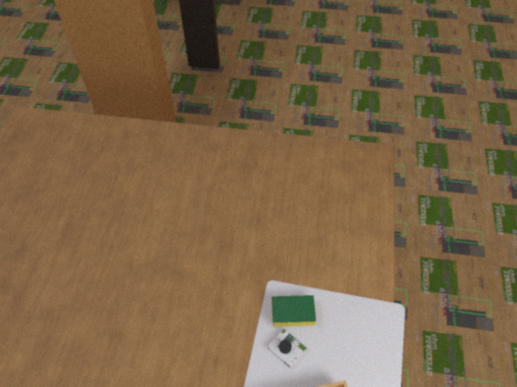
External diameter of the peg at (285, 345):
1.1 inches
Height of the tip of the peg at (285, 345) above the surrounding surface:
0.5 inches
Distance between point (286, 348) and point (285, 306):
3.6 inches
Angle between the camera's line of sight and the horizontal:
54°
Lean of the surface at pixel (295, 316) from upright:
90°
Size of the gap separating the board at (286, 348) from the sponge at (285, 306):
0.3 inches
